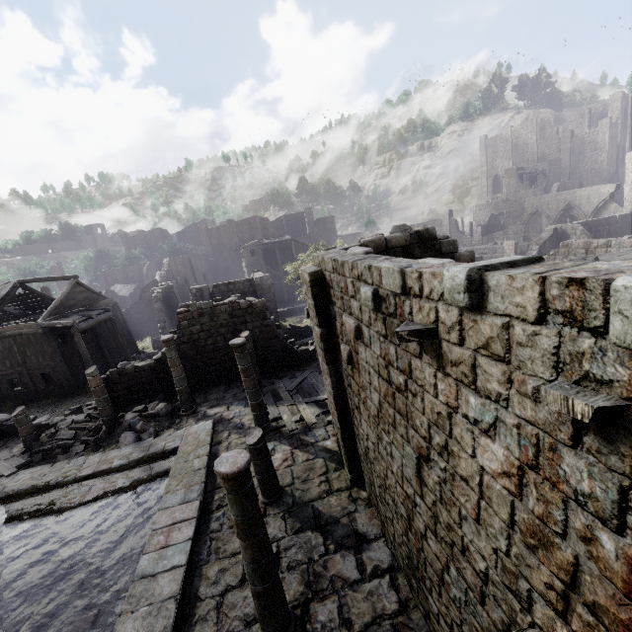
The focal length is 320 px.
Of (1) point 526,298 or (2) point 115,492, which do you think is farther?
(2) point 115,492

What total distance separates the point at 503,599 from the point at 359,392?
406 cm

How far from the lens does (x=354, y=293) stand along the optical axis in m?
6.04

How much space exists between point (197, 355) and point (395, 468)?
1431 cm

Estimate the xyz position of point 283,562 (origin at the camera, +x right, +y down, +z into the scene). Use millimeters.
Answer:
(-772, 5930, 7605)

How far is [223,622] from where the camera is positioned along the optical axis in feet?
21.5

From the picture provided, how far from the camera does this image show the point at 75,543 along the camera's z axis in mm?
9469

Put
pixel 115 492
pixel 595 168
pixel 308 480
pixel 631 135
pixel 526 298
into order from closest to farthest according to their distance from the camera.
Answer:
pixel 526 298, pixel 308 480, pixel 115 492, pixel 595 168, pixel 631 135

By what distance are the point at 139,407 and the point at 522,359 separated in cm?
1706

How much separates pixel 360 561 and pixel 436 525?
3.87 m

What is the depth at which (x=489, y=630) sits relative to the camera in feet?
12.3

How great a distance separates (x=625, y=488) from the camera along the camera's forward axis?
1.83m

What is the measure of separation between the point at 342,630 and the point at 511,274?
7.51 metres

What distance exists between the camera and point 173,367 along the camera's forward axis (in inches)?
586

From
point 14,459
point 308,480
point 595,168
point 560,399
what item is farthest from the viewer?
point 595,168

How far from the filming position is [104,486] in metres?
11.8

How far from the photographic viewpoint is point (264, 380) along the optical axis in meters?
17.7

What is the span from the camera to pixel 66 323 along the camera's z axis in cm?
2247

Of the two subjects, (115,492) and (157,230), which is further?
(157,230)

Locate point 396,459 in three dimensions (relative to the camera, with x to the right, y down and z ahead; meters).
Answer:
(1.45, 2.60, 5.71)

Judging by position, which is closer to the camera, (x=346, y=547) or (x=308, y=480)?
(x=346, y=547)

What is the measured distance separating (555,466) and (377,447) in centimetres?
471

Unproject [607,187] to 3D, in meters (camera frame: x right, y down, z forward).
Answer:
(32.41, -14.31, 35.09)
